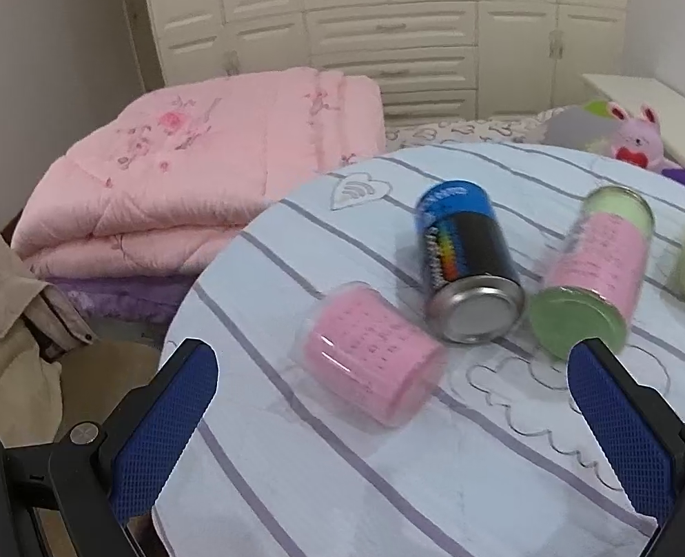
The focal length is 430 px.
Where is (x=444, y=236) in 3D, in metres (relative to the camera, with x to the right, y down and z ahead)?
(0.067, -0.027, 0.274)

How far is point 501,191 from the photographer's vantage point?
39.7cm

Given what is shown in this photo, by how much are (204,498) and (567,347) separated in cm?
23.4

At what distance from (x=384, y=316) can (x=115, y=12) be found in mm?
3650

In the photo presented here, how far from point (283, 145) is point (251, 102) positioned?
33.0 cm

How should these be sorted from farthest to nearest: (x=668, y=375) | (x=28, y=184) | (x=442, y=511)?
1. (x=28, y=184)
2. (x=668, y=375)
3. (x=442, y=511)

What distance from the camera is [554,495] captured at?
184 mm

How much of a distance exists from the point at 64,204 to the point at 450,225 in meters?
0.908

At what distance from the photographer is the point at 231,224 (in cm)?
83.7

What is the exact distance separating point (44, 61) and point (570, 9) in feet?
9.962

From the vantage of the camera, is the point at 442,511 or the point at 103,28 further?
the point at 103,28

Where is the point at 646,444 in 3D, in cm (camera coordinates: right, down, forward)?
(5.8, 3.6, 6.4)

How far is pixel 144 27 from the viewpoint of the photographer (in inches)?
110.62

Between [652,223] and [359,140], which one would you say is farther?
[359,140]

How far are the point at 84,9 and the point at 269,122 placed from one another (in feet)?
8.209

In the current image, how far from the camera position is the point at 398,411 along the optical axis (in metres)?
0.217

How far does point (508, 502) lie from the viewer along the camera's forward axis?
188mm

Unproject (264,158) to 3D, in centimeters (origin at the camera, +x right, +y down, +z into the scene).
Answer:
(-18.0, -26.5, 92.4)

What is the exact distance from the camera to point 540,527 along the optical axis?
17.3 centimetres

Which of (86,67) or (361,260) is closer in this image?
(361,260)

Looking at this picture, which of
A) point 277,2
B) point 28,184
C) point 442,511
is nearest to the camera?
point 442,511

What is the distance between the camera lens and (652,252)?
0.299m

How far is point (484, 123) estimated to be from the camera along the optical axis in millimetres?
1475
